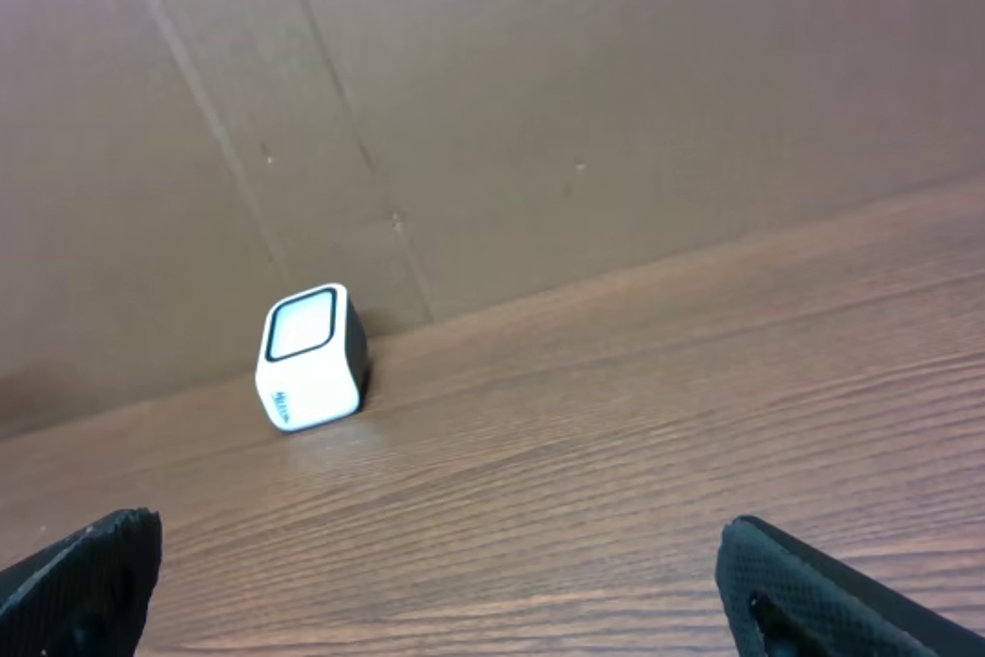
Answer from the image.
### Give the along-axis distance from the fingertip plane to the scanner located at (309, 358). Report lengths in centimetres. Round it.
39 centimetres

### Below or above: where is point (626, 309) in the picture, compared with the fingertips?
above

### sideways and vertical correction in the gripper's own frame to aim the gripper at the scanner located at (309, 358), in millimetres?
117 millimetres to the left, 173 millimetres down

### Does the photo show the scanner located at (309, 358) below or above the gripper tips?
above

